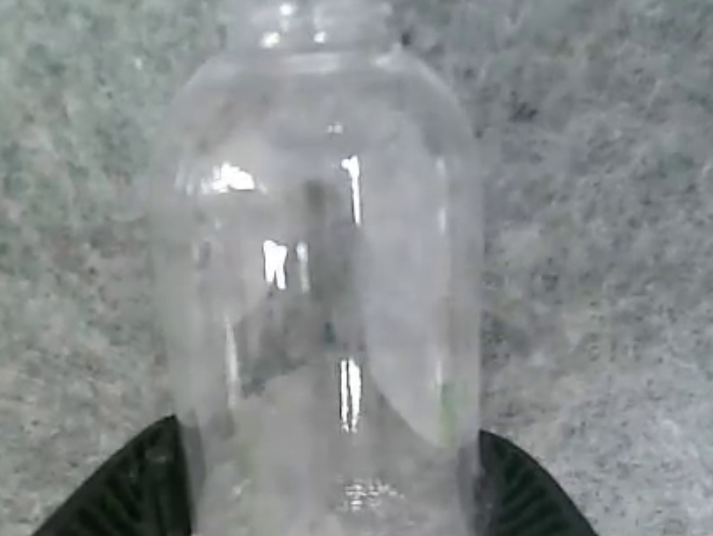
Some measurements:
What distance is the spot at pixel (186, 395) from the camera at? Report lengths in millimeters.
Depth: 128mm.

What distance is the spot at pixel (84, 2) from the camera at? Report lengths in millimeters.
Depth: 114mm.

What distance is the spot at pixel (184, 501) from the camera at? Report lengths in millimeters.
Depth: 115mm.

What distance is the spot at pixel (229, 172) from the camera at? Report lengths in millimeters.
Depth: 114mm.

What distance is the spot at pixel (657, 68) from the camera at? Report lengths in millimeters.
Depth: 123mm.

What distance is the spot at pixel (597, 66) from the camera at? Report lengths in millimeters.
Depth: 122mm.

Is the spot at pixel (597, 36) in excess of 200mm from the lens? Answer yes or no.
No

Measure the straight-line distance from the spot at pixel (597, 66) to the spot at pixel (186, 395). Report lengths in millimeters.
About 81mm, straight-line.

